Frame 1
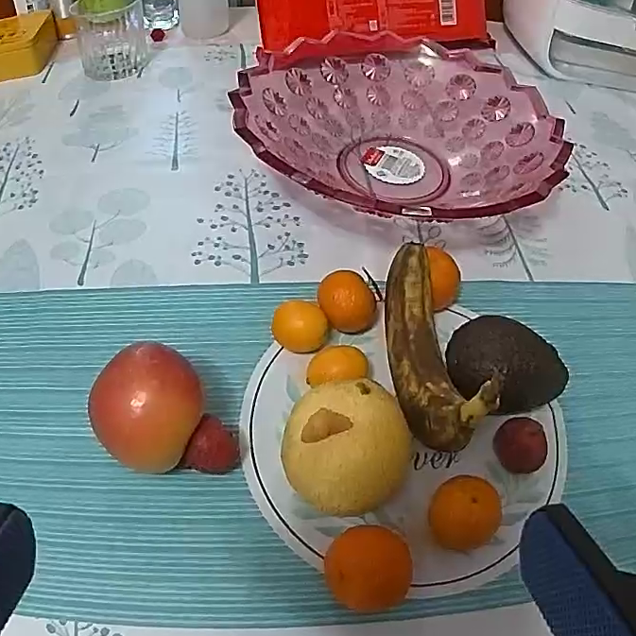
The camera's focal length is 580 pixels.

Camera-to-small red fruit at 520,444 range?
about 306 mm
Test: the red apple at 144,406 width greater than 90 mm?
no
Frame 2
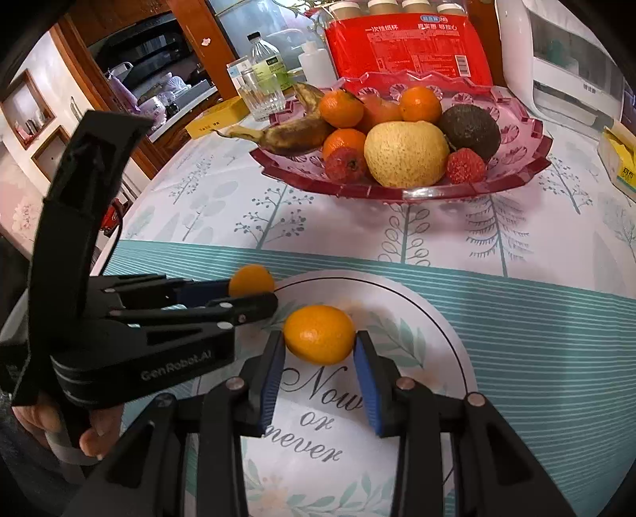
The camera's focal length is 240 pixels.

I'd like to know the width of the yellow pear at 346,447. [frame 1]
about 66 mm
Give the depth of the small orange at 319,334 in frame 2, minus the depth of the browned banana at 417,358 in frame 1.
-224 mm
